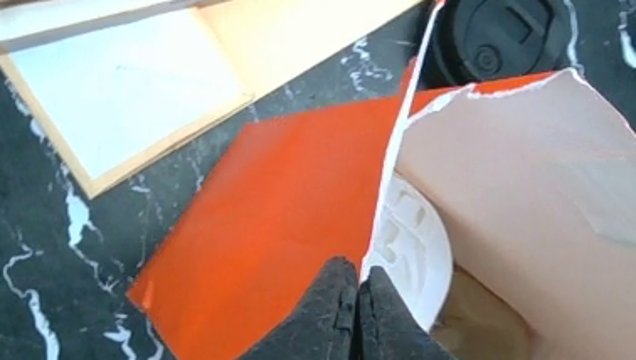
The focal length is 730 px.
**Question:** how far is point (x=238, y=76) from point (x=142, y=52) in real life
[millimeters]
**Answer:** 55

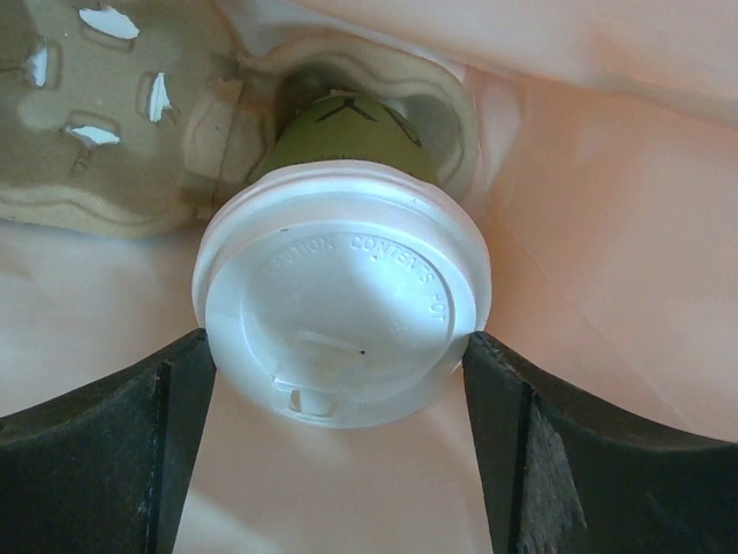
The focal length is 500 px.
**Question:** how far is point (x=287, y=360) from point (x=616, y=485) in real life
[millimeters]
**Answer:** 90

